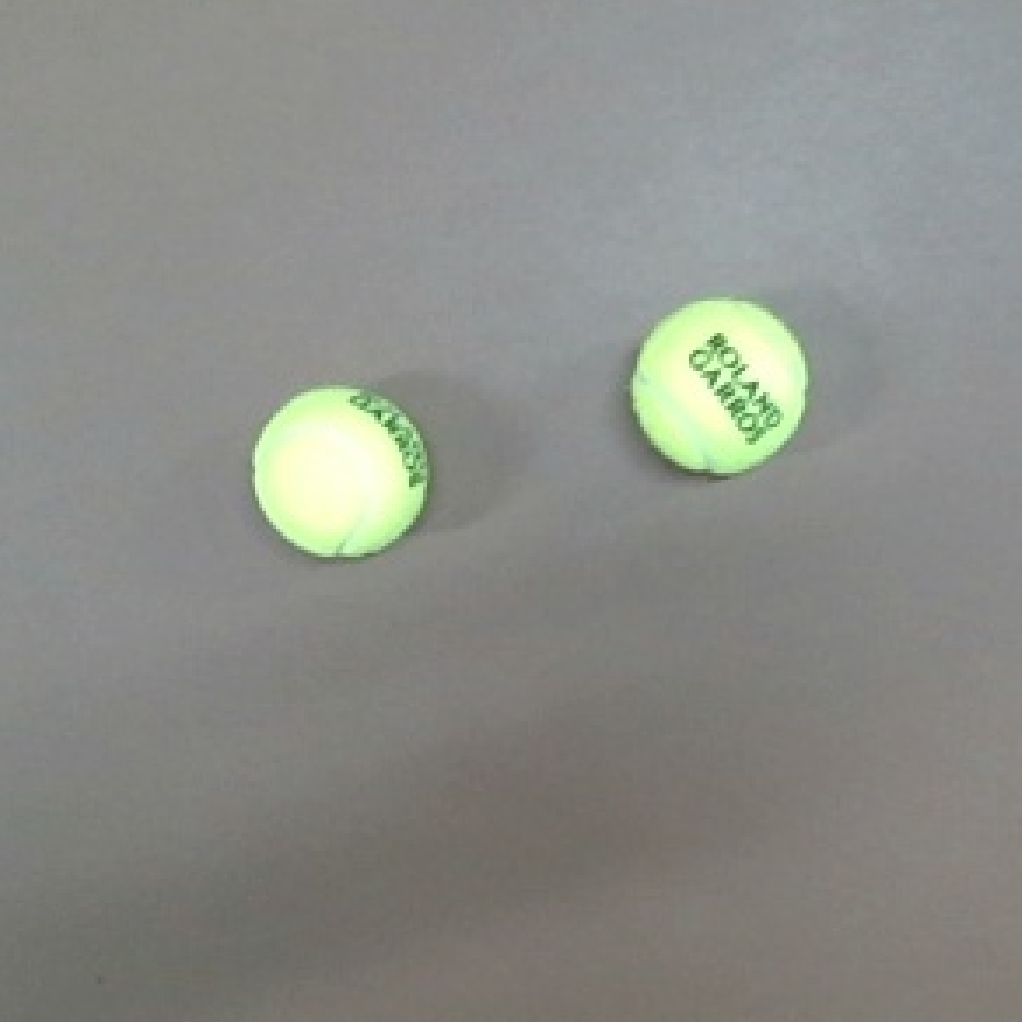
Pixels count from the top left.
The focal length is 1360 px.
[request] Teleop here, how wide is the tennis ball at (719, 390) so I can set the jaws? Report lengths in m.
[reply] About 0.068 m.
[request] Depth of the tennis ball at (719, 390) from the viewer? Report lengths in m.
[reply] About 0.515 m.
